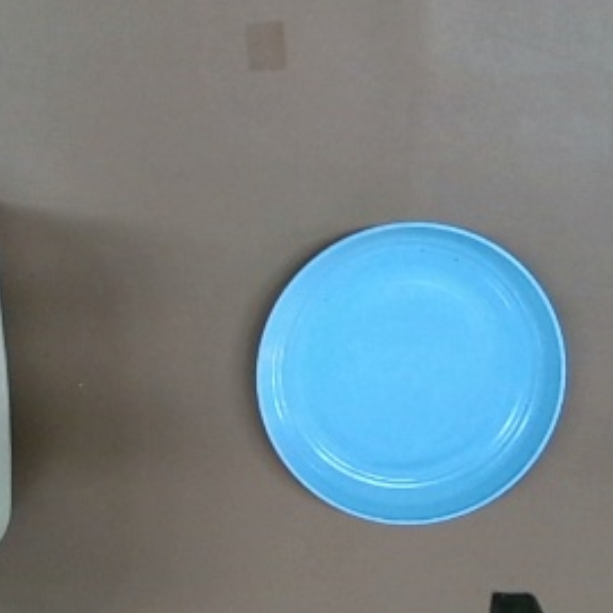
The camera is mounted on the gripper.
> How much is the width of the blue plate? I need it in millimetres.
197
